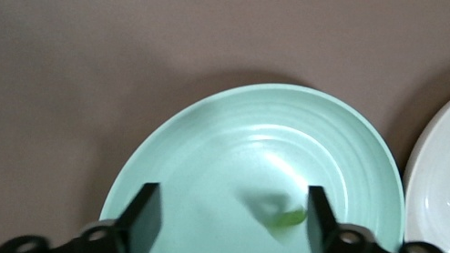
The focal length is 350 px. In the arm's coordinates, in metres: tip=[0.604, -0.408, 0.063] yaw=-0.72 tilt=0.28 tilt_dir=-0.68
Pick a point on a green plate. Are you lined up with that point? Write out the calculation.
Green plate: pixel (236, 159)
Going straight down, the gripper lands at: (211, 166)
Gap right in the picture ≈ 0.016 m
Gap up in the picture ≈ 0.002 m
Picture right, in the arm's axes = (cos(yaw), sin(yaw)) = (cos(-0.72), sin(-0.72)) = (0.752, -0.659)
Picture up, in the arm's axes = (-sin(yaw), cos(yaw)) = (0.659, 0.752)
Move = gap right × picture right + gap up × picture up = 0.016 × (0.752, -0.659) + 0.002 × (0.659, 0.752) = (0.013, -0.009) m
Target = tip + move = (0.604, -0.408) + (0.013, -0.009) = (0.617, -0.417) m
Distance to move = √(0.013² + (-0.009)²) = 0.016 m
Lined up (within 0.02 m)? 0.016 < 0.02, so yes
